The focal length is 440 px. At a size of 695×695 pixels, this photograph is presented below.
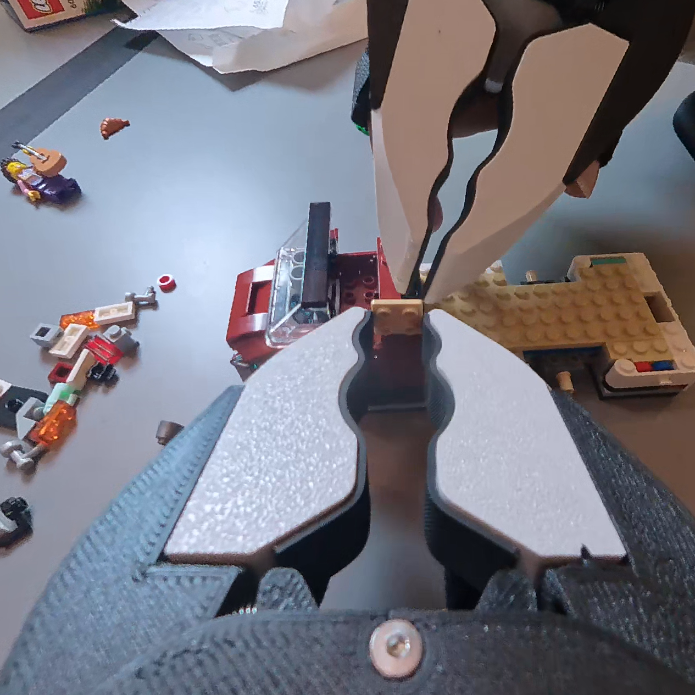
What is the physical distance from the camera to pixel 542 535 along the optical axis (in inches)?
2.48

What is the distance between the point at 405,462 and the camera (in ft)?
0.55

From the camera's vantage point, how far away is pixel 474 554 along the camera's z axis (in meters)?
0.07

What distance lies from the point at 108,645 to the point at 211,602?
0.01 metres

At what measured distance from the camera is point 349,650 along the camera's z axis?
5.0 cm

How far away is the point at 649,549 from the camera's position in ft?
0.19

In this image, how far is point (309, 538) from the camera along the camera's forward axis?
68mm

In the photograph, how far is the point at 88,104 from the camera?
34.3cm

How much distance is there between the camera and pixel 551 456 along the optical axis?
0.07 meters

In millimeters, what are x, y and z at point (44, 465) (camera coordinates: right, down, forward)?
(-112, 45, 184)

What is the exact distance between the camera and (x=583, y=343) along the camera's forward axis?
16.5 centimetres

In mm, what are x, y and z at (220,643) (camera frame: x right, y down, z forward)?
(-14, 33, 52)

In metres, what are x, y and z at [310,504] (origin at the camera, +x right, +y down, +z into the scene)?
(-0.005, 0.025, 0.072)
